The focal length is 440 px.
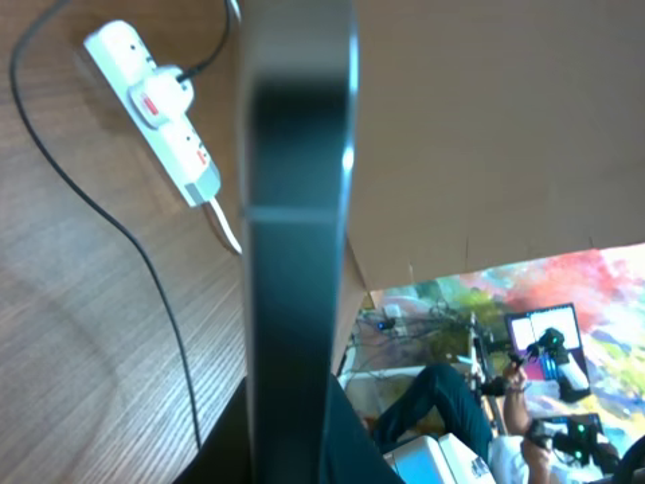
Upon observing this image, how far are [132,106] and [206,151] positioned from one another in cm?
13.0

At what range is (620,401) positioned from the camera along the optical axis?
2475mm

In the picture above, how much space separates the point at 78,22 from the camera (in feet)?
1.340

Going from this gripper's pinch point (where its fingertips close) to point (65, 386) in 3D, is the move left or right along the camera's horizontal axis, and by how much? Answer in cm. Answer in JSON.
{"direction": "left", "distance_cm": 19.5}

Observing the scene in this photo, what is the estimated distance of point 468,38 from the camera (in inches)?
28.36

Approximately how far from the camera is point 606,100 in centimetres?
70.7

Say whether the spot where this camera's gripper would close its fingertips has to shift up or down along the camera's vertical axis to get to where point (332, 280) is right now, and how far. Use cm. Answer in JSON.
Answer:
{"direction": "up", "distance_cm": 3.0}

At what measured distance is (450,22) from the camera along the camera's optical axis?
716 mm

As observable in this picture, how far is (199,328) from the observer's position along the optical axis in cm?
47.8

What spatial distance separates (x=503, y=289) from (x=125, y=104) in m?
2.391

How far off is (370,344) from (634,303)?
4.643 ft

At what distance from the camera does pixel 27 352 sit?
11.99 inches

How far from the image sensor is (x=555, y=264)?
2.340m

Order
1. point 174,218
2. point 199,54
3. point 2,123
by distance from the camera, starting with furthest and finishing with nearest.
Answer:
1. point 199,54
2. point 174,218
3. point 2,123

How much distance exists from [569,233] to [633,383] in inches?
84.86

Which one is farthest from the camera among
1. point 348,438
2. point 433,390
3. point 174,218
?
point 433,390

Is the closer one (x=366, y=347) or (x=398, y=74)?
(x=398, y=74)

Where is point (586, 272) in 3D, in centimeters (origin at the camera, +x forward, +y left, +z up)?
(230.1, -133.1, -15.3)

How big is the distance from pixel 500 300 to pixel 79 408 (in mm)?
2461

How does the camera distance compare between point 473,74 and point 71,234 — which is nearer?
point 71,234

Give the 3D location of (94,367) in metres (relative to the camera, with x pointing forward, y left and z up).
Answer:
(0.352, 0.193, -0.106)

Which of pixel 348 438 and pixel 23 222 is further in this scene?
pixel 23 222

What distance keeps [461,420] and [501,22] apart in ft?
4.987

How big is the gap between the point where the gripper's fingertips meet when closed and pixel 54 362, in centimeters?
30.9

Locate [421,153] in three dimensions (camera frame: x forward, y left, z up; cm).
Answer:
(82.6, -18.1, 16.4)

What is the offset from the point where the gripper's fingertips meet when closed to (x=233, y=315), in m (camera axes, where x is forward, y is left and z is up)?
(0.443, 0.104, -0.058)

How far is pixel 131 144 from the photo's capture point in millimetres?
439
